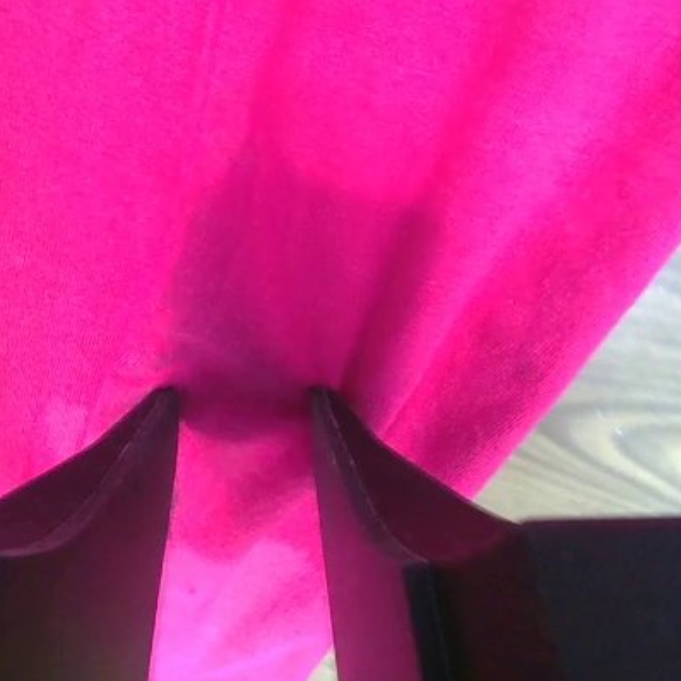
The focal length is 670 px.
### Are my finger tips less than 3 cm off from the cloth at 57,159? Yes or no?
No.

